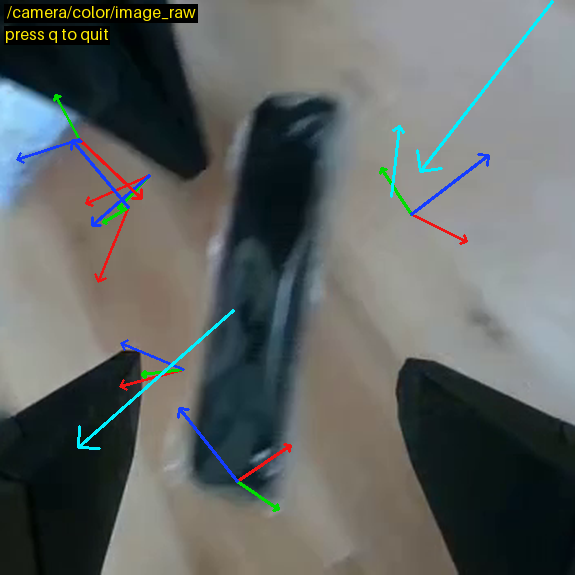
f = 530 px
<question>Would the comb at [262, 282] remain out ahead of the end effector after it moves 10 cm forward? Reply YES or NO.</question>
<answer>NO</answer>
